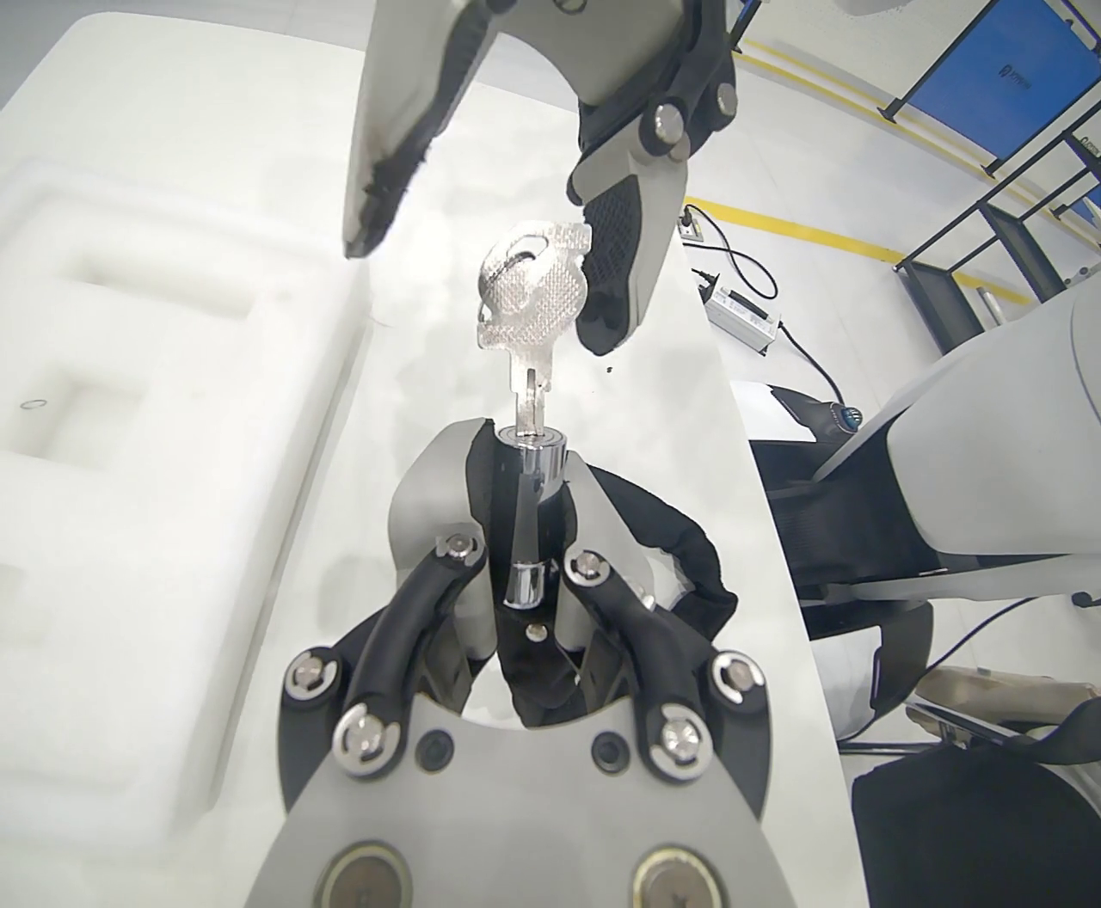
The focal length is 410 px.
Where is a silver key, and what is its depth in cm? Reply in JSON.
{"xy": [533, 288], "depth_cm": 9.9}
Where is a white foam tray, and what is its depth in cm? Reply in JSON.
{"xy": [174, 341], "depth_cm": 20.3}
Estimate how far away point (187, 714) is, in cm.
14.5
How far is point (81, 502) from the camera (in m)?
0.164
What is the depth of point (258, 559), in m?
0.184
